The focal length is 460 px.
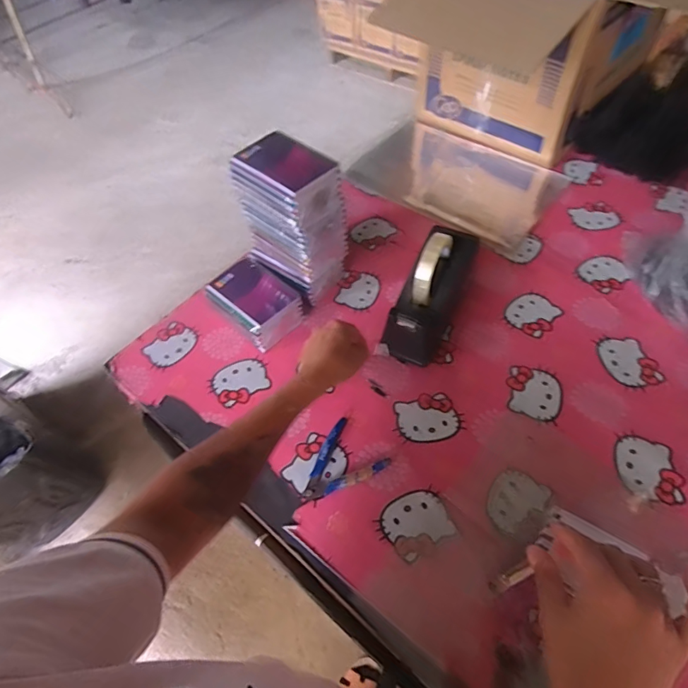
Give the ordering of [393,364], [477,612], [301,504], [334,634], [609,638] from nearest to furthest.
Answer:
[609,638]
[477,612]
[301,504]
[393,364]
[334,634]

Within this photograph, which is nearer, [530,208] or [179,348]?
[179,348]

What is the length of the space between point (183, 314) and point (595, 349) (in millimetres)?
647

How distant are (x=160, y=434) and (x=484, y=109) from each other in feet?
2.892

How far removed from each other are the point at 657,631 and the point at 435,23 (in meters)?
1.014

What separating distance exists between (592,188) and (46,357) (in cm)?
204.1

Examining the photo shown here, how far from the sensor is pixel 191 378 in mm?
701

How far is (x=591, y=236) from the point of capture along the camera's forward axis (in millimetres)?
813

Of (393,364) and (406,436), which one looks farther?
(393,364)

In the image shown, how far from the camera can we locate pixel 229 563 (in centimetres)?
143.1

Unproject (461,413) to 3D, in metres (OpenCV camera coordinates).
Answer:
(0.161, 0.095, 0.631)

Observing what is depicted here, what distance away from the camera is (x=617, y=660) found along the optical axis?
27.2 cm

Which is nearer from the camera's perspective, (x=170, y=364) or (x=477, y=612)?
(x=477, y=612)

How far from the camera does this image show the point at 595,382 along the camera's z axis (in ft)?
2.120

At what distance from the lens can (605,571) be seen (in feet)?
0.996

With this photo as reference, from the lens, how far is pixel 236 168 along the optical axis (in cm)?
63.0

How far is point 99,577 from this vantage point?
282mm

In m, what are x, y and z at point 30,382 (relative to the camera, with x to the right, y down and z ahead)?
(-1.269, 0.156, 1.864)

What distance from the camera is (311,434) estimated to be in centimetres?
62.8

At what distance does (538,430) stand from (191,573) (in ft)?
4.055

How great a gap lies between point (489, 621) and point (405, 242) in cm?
58.9

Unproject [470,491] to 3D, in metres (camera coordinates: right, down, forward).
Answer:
(0.157, 0.182, 0.569)

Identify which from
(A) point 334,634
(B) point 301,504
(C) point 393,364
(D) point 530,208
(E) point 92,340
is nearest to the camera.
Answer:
(B) point 301,504
